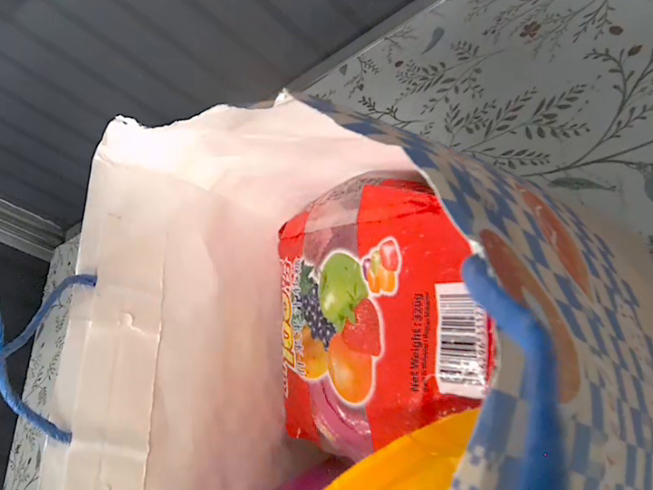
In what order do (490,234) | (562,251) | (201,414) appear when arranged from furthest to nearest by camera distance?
(201,414), (562,251), (490,234)

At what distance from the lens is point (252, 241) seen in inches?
14.74

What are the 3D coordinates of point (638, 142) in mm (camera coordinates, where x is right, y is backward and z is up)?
(198, -437, 64)

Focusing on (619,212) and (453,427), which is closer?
(453,427)

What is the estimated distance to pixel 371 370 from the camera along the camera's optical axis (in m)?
0.309

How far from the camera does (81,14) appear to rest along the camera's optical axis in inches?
24.92

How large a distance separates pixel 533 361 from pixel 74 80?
2.258 ft

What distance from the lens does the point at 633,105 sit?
0.448 meters

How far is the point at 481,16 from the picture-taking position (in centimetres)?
56.0

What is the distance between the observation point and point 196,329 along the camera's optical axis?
0.343 metres

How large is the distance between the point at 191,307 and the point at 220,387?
46 millimetres

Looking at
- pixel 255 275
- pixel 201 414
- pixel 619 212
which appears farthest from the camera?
pixel 619 212

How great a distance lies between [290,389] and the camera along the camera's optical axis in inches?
14.67

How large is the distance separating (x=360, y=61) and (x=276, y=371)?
368 mm

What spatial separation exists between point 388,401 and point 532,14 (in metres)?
0.359

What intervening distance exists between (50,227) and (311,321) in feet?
2.667

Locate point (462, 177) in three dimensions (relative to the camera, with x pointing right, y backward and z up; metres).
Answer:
(0.044, -0.217, 0.022)

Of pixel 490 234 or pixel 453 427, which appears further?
pixel 453 427

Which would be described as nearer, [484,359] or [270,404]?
[484,359]

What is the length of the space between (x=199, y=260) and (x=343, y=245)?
0.086 m

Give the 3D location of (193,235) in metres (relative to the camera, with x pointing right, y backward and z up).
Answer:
(-0.080, -0.349, 0.006)

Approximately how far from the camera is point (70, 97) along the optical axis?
2.444ft

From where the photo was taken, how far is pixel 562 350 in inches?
7.92
